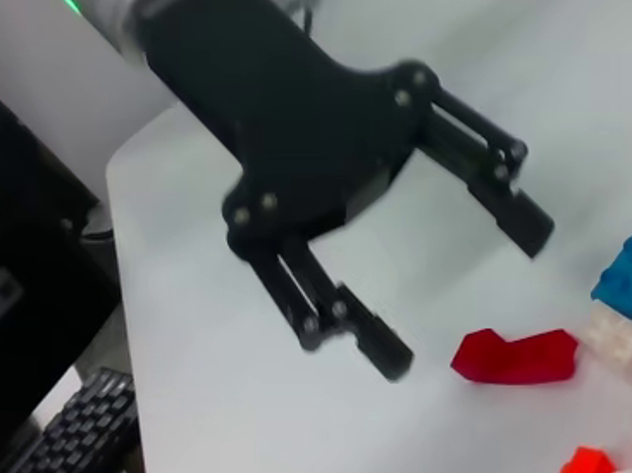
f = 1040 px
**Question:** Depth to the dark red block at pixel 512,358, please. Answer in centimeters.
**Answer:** ~38.6 centimetres

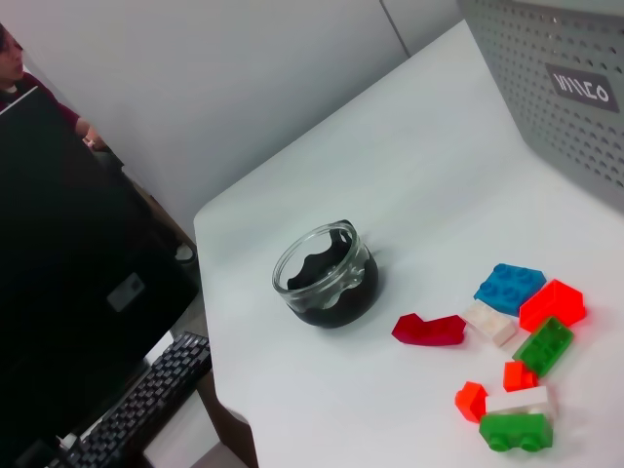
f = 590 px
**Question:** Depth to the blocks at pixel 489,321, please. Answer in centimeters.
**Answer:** ~36.2 centimetres

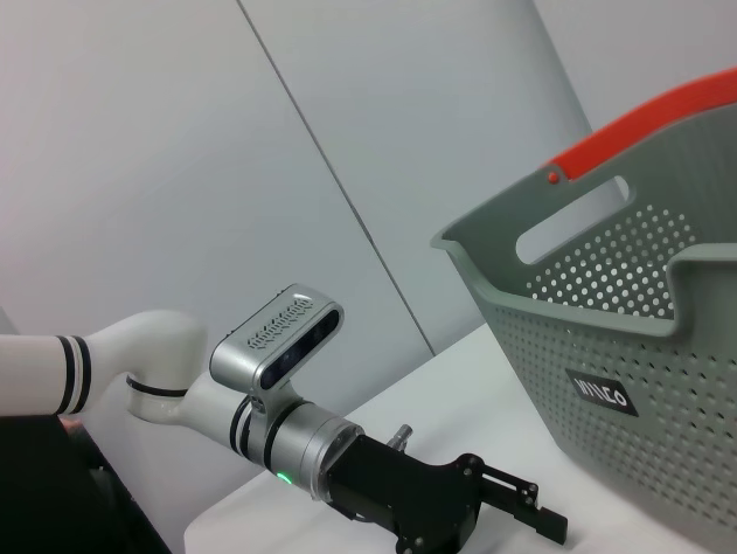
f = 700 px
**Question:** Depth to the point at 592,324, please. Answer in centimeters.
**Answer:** ~33.6 centimetres

